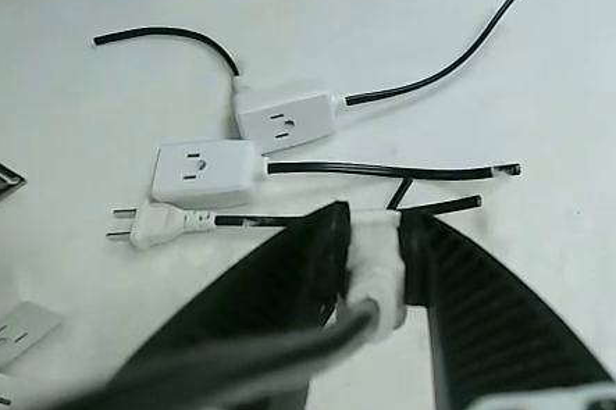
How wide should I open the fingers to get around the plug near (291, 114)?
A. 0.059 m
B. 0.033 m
B
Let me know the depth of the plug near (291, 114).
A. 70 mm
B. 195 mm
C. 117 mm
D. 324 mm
D
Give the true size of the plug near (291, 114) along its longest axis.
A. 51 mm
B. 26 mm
A
